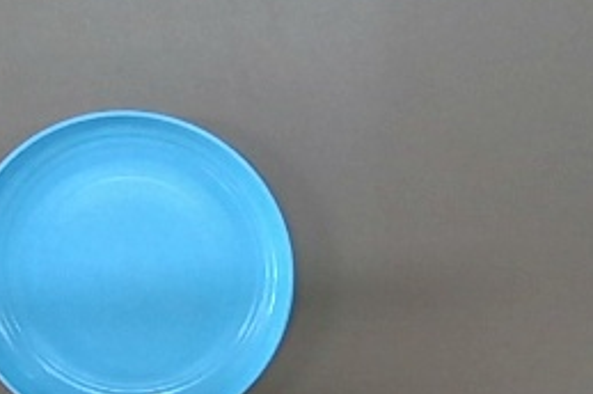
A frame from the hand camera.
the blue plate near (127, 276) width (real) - 7.8 in
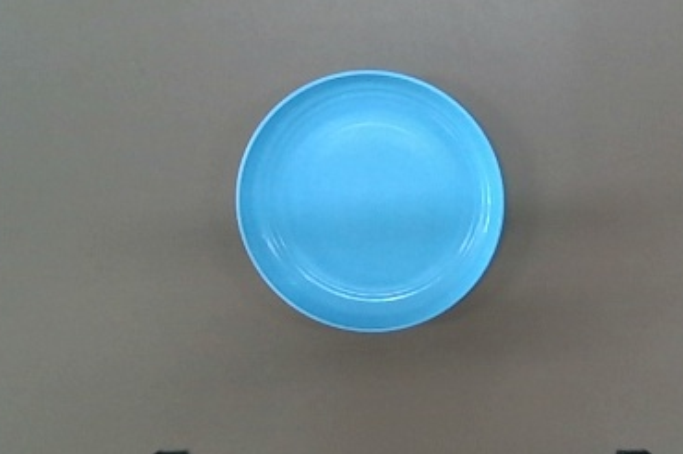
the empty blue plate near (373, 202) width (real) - 7.7 in
